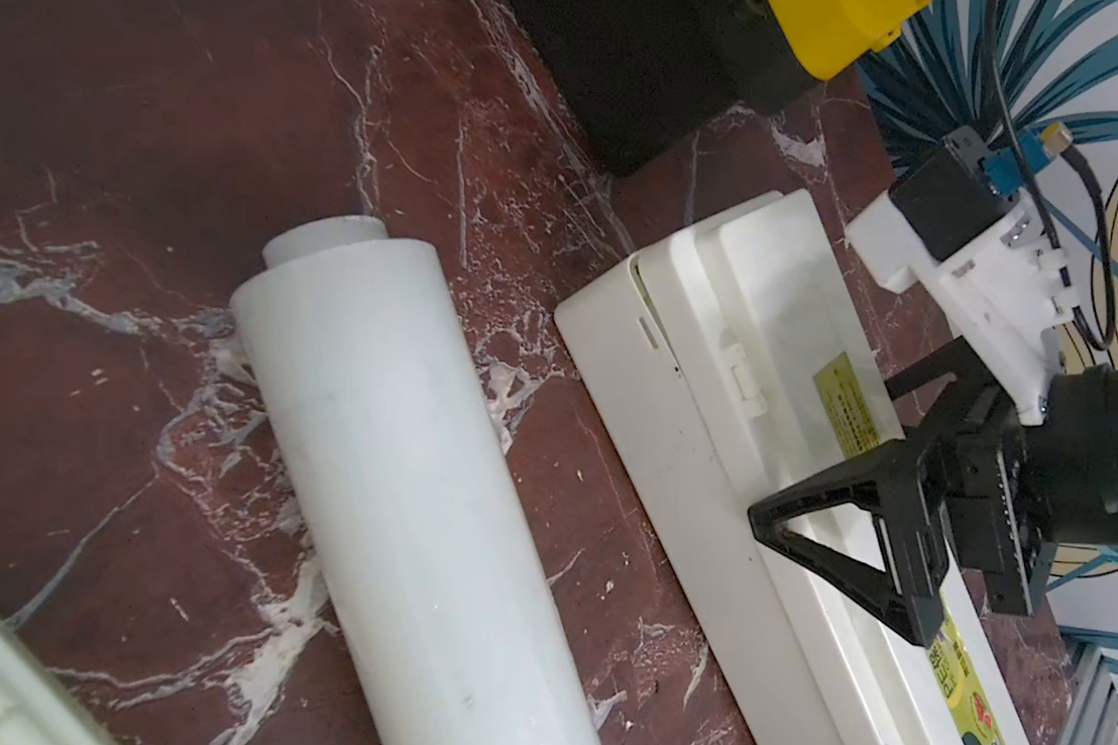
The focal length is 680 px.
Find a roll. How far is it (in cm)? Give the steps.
Location: (348, 323)
Edges: (357, 669), (552, 602)
Size in pixels = √((552 − 357)² + (669 − 602)²) = 206 px
Actual size ≈ 6.4 cm
Distance from the camera = focal length × actual size ÷ size in pixels = 680 × 6.4 ÷ 206 = 21.1 cm
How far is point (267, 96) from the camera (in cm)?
26.3
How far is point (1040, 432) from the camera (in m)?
0.23
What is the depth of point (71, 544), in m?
0.20
